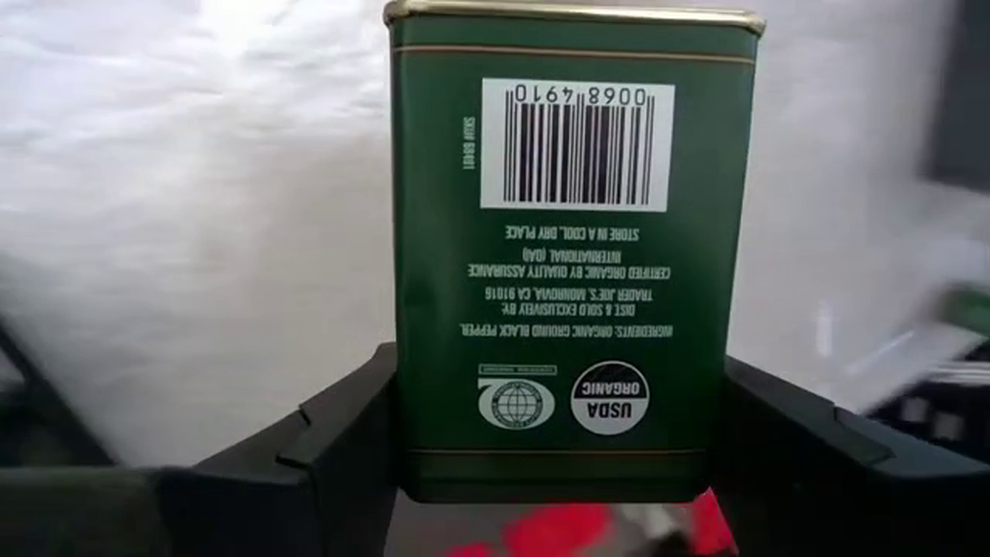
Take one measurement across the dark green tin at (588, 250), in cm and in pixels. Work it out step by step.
True size: about 5.1 cm
Opposite edges: (396, 250), (735, 250)
Apparent size = 735 - 396 = 339 px
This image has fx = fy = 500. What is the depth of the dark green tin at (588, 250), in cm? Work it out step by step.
Depth = focal length * true size / apparent size = 500 * 5.1 / 339 = 7.5 cm
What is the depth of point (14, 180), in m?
0.217
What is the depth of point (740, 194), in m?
0.074
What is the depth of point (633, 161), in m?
0.072
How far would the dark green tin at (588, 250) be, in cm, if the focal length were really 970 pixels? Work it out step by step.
Depth = focal length * true size / apparent size = 970 * 5.1 / 339 = 14.6 cm
